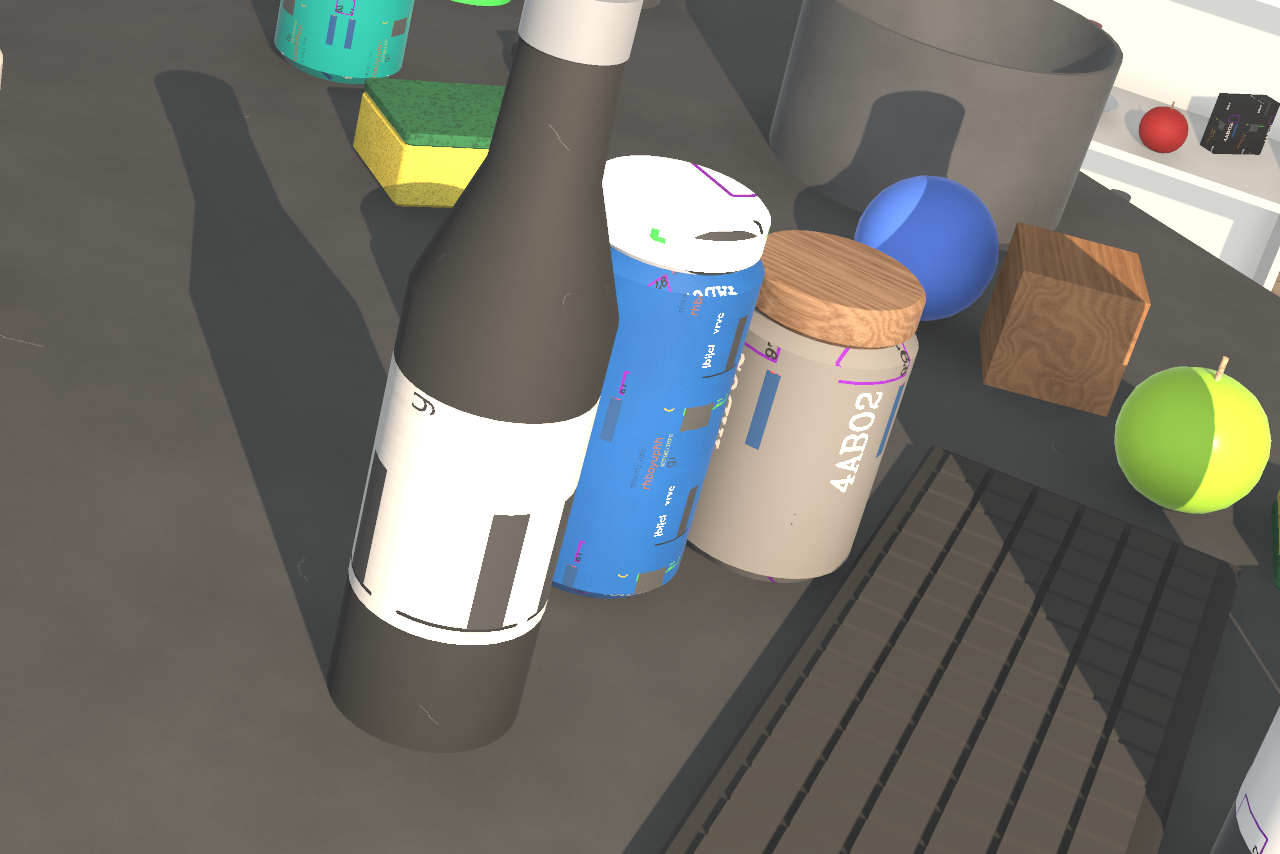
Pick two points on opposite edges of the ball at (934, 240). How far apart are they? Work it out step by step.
Real size ≈ 6.5 cm
Edges: (889, 186), (980, 295)
Apparent size = √((980 - 889)² + (295 - 186)²) = 142 px
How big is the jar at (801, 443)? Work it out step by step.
Real size ≈ 12.4 cm
Edges: (766, 581), (855, 241)
Apparent size = √((855 - 766)² + (581 - 241)²) = 351 px
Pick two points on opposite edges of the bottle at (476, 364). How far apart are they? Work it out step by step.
Real size ≈ 5.8 cm
Edges: (394, 347), (601, 390)
Apparent size = √((601 - 394)² + (390 - 347)²) = 211 px
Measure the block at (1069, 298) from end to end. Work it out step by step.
Real size ≈ 7.7 cm
Edges: (1043, 399), (1085, 240)
Apparent size = √((1085 - 1043)² + (399 - 240)²) = 164 px
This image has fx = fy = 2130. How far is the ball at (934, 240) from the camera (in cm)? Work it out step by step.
Distance from the camera = focal length × real size / apparent size = 2130 × 6.5 / 142 = 97.5 cm
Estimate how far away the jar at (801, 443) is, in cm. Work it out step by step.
Distance from the camera = focal length × real size / apparent size = 2130 × 12.4 / 351 = 75.2 cm
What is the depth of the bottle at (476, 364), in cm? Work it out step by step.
Distance from the camera = focal length × real size / apparent size = 2130 × 5.8 / 211 = 58.5 cm
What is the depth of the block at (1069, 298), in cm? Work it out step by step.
Distance from the camera = focal length × real size / apparent size = 2130 × 7.7 / 164 = 100.0 cm
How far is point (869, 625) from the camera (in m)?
0.722
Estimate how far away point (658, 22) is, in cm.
129.5
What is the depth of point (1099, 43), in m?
1.152
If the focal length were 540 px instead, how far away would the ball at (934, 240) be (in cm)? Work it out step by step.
Distance from the camera = focal length × real size / apparent size = 540 × 6.5 / 142 = 24.7 cm
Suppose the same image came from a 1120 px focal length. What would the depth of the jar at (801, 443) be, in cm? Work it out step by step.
Distance from the camera = focal length × real size / apparent size = 1120 × 12.4 / 351 = 39.6 cm
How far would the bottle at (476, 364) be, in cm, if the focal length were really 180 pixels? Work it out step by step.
Distance from the camera = focal length × real size / apparent size = 180 × 5.8 / 211 = 4.9 cm
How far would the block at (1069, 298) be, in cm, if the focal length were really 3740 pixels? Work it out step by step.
Distance from the camera = focal length × real size / apparent size = 3740 × 7.7 / 164 = 175.6 cm
